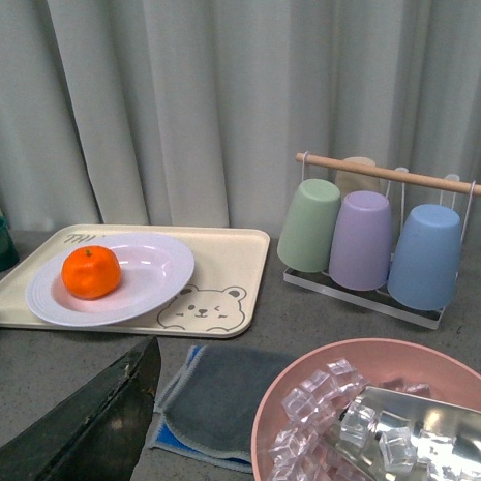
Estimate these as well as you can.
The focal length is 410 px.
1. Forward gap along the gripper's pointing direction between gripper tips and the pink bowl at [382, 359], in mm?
Something like 196 mm.
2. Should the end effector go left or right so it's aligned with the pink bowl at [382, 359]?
That's right.
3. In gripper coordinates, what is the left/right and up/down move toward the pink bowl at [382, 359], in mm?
It's 76 mm to the right and 197 mm down.
